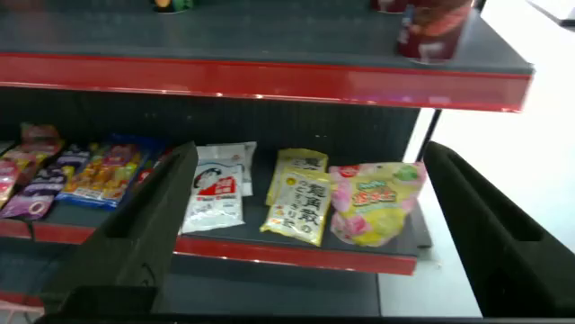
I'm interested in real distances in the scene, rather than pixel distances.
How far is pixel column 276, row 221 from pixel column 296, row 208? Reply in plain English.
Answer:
57 millimetres
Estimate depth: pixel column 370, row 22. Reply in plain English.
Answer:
It's roughly 418 millimetres from the lens.
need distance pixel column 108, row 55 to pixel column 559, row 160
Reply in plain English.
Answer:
About 1896 millimetres.
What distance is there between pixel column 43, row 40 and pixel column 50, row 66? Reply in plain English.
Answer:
60 millimetres or so.
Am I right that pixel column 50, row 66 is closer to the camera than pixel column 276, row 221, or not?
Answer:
Yes
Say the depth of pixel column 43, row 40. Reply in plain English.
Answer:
389 millimetres, roughly.
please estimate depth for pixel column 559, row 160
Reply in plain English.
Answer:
Estimated at 1454 millimetres.
